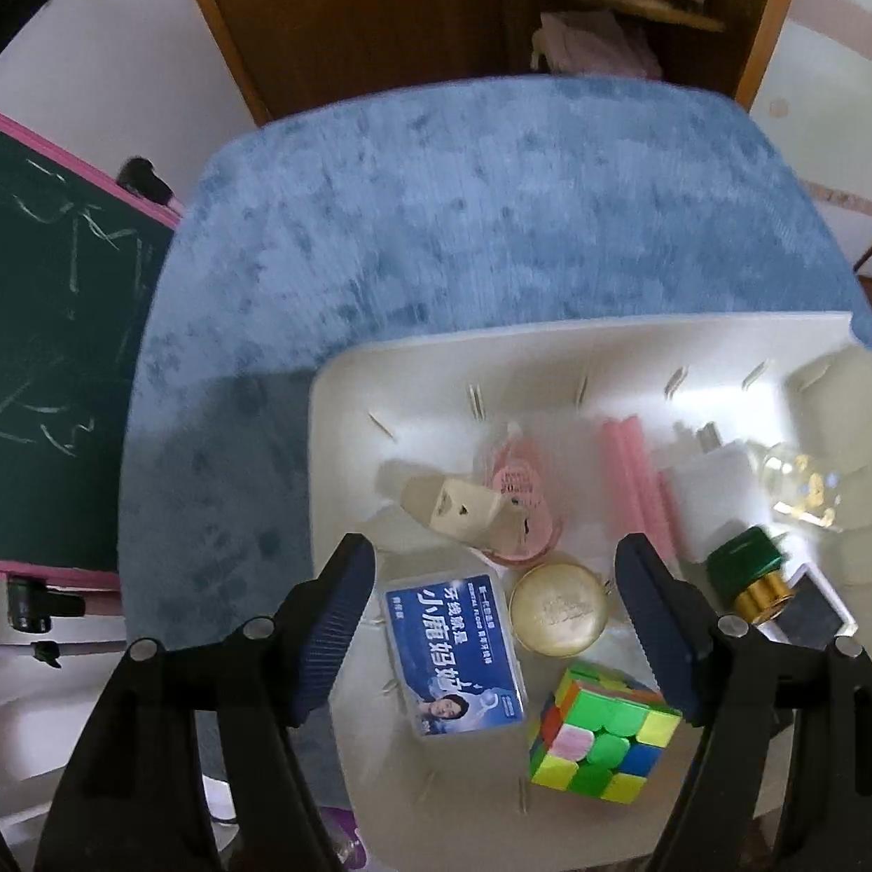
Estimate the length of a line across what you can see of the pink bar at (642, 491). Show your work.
Real size ≈ 2.7 cm
Opposite edges: (612, 498), (661, 487)
Apparent size = √((661 - 612)² + (498 - 487)²) = 50 px
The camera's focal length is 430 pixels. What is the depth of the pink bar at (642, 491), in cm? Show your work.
Depth = focal length × real size / apparent size = 430 × 2.7 / 50 = 23.2 cm
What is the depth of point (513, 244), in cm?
28.9
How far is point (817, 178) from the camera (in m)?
0.68
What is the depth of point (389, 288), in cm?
28.3
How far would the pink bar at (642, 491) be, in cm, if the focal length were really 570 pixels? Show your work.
Depth = focal length × real size / apparent size = 570 × 2.7 / 50 = 30.8 cm
